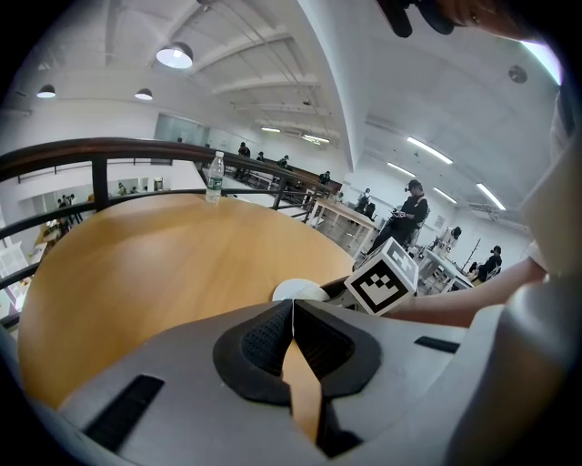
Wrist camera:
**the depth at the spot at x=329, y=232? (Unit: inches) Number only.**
129.9

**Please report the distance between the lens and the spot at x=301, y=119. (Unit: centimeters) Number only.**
465.3

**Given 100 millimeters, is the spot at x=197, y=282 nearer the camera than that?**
no

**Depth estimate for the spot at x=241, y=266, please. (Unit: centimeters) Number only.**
31.4

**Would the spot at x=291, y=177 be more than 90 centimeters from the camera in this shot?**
yes

